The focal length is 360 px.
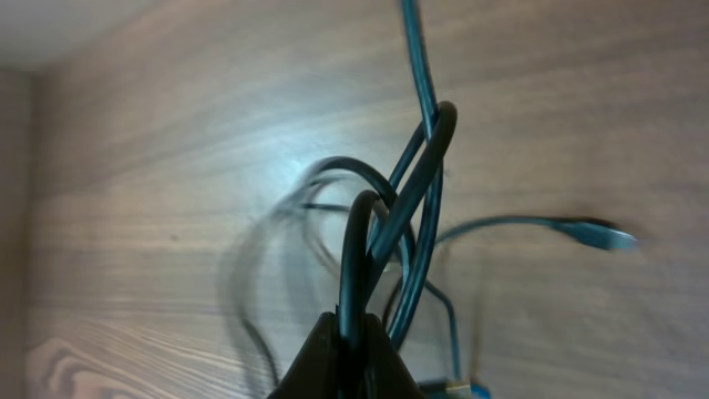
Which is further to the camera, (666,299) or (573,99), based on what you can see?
(573,99)

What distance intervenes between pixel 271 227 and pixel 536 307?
285mm

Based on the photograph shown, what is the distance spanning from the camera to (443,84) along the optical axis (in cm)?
33.3

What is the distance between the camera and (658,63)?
256 millimetres

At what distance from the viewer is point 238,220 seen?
0.45m

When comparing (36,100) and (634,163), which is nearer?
(634,163)

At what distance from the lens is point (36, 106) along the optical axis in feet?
2.50

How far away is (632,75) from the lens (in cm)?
26.3

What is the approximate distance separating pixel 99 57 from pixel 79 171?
211 millimetres

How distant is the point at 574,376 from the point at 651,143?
182mm

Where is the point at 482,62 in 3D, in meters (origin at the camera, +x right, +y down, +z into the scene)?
(0.116, -0.120, 0.316)

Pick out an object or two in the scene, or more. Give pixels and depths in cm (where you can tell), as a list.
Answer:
- cables (390, 211)
- single metal-tipped plug (598, 234): 26.9 cm

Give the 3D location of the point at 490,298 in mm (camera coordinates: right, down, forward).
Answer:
(119, 85, 305)

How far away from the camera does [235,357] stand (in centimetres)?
44.6

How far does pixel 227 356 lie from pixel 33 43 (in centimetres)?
67.9

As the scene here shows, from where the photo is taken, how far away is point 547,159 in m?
0.29

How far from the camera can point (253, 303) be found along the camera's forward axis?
435mm

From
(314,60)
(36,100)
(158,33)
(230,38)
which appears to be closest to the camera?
(314,60)
